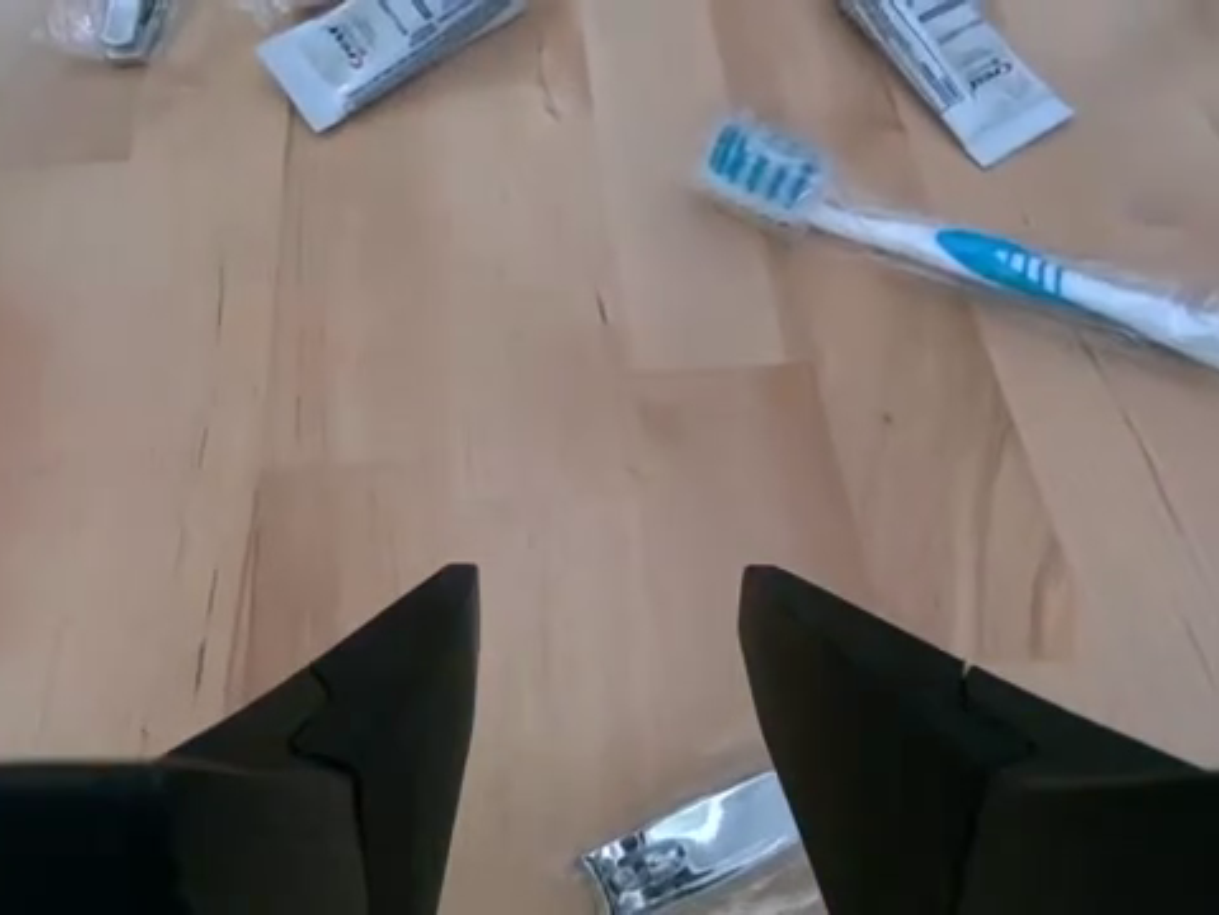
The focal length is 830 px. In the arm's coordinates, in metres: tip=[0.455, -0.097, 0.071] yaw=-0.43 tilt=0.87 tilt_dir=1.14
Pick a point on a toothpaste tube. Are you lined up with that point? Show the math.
Toothpaste tube: pixel (971, 77)
Where the gripper would land if it went straight down: (592, 727)
Offset right in the image ≈ 0.118 m
Offset up in the image ≈ 0.183 m
Image right, in the arm's axes = (cos(yaw), sin(yaw)) = (cos(-0.43), sin(-0.43)) = (0.909, -0.417)
Image up, in the arm's axes = (-sin(yaw), cos(yaw)) = (0.417, 0.909)
Move = offset right × image right + offset up × image up = 0.118 × (0.909, -0.417) + 0.183 × (0.417, 0.909) = (0.184, 0.117) m
Goal = tip + move = (0.455, -0.097) + (0.184, 0.117) = (0.639, 0.020) m
Distance to move = √(0.184² + 0.117²) = 0.218 m
Lined up (within 0.02 m)? 0.218 ≥ 0.02, so no
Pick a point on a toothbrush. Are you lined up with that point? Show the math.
Toothbrush: pixel (763, 163)
Where the gripper would land if it went straight down: (592, 727)
Offset right in the image ≈ 0.049 m
Offset up in the image ≈ 0.140 m
Image right, in the arm's axes = (cos(yaw), sin(yaw)) = (cos(-0.43), sin(-0.43)) = (0.909, -0.417)
Image up, in the arm's axes = (-sin(yaw), cos(yaw)) = (0.417, 0.909)
Move = offset right × image right + offset up × image up = 0.049 × (0.909, -0.417) + 0.140 × (0.417, 0.909) = (0.103, 0.107) m
Goal = tip + move = (0.455, -0.097) + (0.103, 0.107) = (0.558, 0.010) m
Distance to move = √(0.103² + 0.107²) = 0.149 m
Lined up (within 0.02 m)? 0.149 ≥ 0.02, so no
